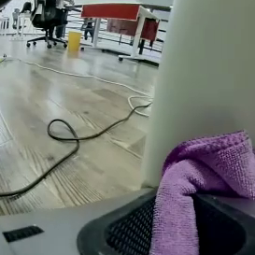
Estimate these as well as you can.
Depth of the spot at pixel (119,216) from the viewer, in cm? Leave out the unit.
7.0
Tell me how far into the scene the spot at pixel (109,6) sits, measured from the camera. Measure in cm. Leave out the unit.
166.6
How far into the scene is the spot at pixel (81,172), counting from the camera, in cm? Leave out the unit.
30.2
